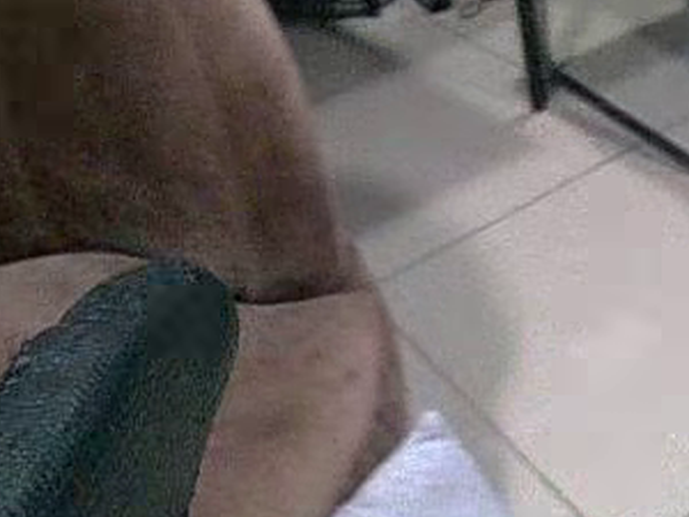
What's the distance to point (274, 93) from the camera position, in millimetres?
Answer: 685 mm.
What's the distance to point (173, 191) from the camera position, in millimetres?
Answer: 733 mm.
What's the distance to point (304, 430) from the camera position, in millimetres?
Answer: 659 mm.
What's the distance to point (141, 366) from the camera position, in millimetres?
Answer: 78 mm.
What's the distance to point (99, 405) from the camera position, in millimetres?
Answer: 72 mm.
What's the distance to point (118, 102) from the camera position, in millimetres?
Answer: 738 mm.
